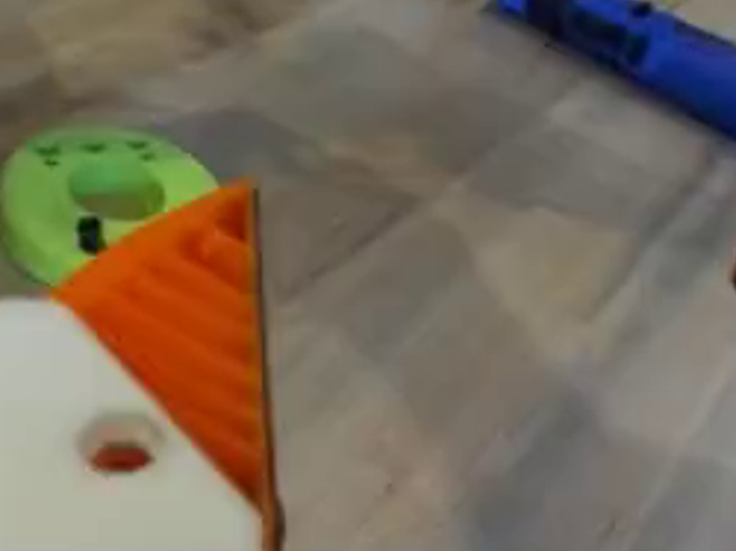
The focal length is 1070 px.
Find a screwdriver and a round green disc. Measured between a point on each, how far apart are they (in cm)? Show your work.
Screwdriver: at (710, 75), depth: about 60.7 cm
Round green disc: at (89, 178), depth: about 42.5 cm
Difference in the image plane: about 32.9 cm
Depth difference = 60.7 - 42.5 = 18.2 cm
Total distance = sqrt(difference in the image plane^2 + depth difference^2) = sqrt(32.9^2 + 18.2^2) = 37.6 cm
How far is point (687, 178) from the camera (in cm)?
57.3
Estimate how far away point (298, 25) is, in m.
0.60
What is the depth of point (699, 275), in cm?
50.5
